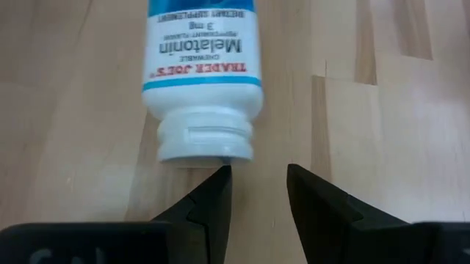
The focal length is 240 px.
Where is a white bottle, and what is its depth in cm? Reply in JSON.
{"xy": [203, 92], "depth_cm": 8.7}
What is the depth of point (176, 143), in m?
0.084
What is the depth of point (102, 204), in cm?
11.0
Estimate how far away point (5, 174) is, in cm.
10.8
